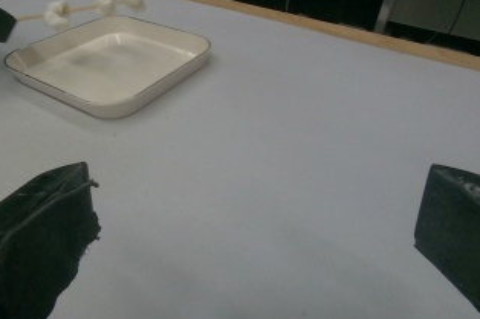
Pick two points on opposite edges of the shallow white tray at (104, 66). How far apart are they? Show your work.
Actual size ≈ 15.7 cm
Edges: (44, 93), (195, 35)
Apparent size = sqrt((195 - 44)^2 + (93 - 35)^2) = 162 px
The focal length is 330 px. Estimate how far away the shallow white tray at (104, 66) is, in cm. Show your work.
Depth = focal length * actual size / apparent size = 330 * 15.7 / 162 = 32.0 cm
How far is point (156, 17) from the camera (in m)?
0.433
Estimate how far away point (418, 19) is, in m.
1.474
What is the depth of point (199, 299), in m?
0.155
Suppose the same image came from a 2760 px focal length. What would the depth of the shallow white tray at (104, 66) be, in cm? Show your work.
Depth = focal length * actual size / apparent size = 2760 * 15.7 / 162 = 267.5 cm
